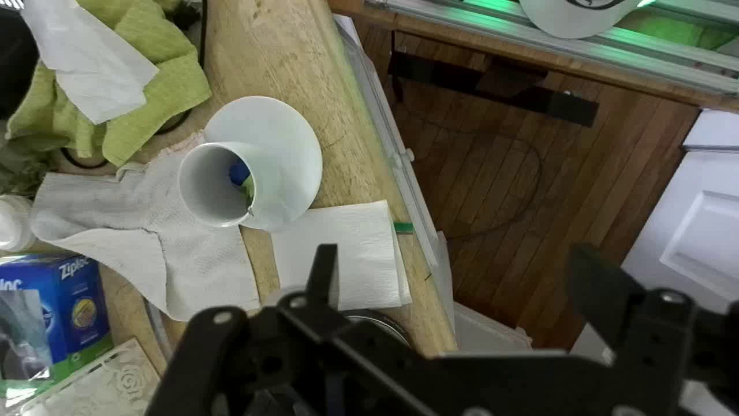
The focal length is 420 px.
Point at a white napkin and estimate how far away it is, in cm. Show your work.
Pixel: (353, 226)
Opposite edges: (333, 207), (346, 309)
Size in pixels = √((346 - 333)² + (309 - 207)²) = 103 px
Physical size ≈ 14.1 cm
Depth = focal length × physical size / size in pixels = 420 × 14.1 / 103 = 57.5 cm
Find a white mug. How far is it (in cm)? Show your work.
Pixel: (214, 200)
Opposite edges: (178, 179), (285, 189)
Size in pixels = √((285 - 178)² + (189 - 179)²) = 107 px
Physical size ≈ 12.3 cm
Depth = focal length × physical size / size in pixels = 420 × 12.3 / 107 = 48.3 cm
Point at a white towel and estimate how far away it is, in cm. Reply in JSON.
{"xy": [116, 218], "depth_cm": 56.9}
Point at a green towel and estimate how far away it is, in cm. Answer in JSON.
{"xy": [47, 114], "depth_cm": 58.0}
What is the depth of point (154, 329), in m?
0.620
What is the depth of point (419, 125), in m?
1.486
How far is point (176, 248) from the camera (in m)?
0.577
